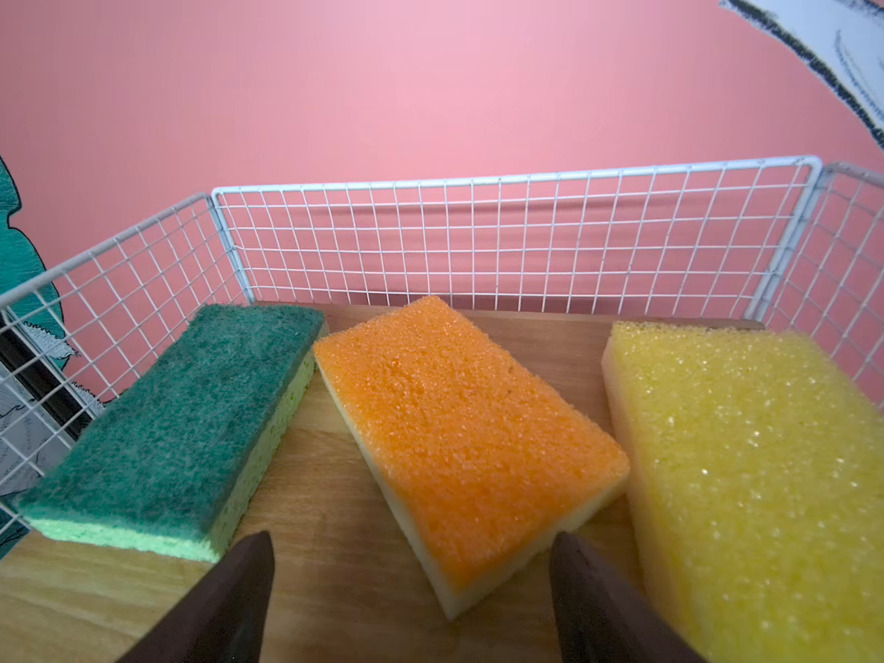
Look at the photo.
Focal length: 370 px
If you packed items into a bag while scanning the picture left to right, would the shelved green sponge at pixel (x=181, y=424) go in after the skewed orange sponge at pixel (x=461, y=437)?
no
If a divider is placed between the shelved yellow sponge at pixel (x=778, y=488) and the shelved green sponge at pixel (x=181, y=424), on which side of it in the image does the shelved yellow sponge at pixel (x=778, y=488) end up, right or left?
right
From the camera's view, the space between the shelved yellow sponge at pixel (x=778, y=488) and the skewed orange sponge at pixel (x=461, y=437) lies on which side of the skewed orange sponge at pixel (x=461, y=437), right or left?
right
